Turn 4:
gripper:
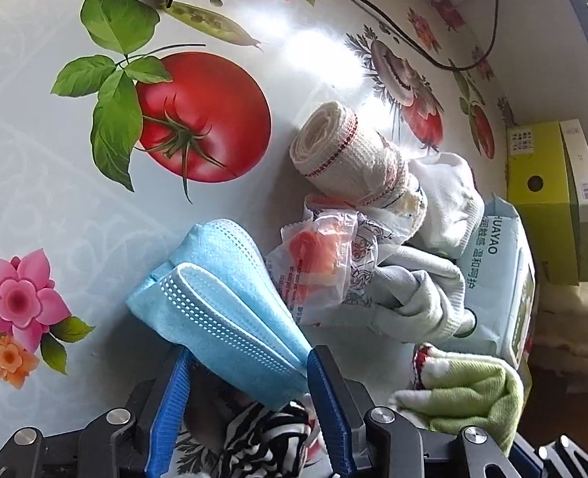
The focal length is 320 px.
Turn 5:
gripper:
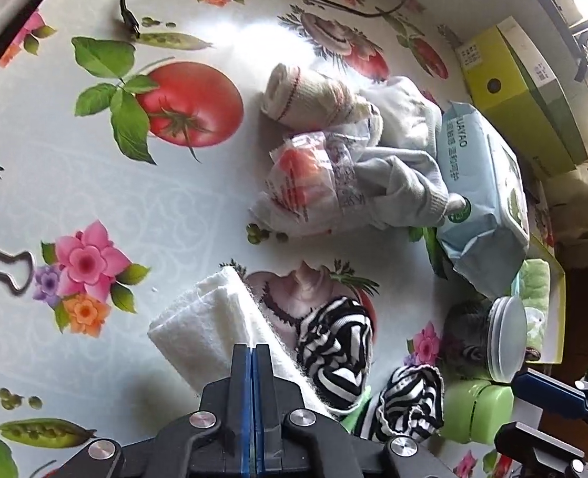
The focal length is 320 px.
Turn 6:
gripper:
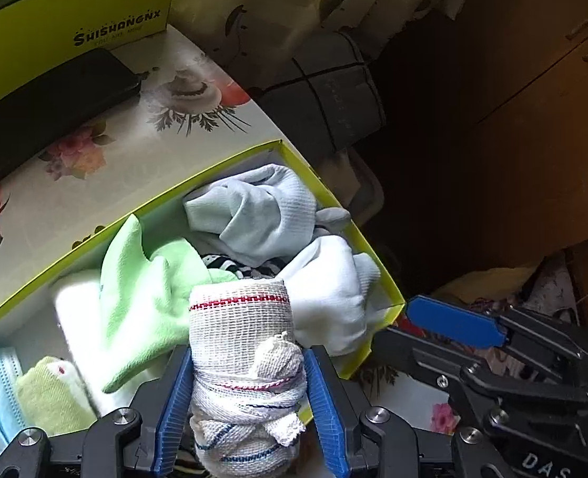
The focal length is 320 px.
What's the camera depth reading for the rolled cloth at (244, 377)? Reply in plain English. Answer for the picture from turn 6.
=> 3.8 inches, roughly.
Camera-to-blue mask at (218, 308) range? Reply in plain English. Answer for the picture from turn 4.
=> That's 4.0 inches.
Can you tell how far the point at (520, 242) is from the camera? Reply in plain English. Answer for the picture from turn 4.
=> Its depth is about 8.9 inches.
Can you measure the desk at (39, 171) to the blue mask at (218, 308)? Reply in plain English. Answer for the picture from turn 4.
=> Around 3.5 inches.
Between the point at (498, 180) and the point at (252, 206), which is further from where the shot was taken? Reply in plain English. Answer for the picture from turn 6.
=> The point at (498, 180) is further away.
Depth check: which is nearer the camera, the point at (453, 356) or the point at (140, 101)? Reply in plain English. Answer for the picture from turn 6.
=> That's the point at (453, 356).
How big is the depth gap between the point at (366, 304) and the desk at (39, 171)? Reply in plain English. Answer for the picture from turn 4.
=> That's about 2.3 inches.
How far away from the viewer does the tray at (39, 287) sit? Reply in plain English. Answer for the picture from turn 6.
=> The tray at (39, 287) sits about 5.1 inches away.
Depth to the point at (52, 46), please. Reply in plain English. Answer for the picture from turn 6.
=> Looks like 6.9 inches.
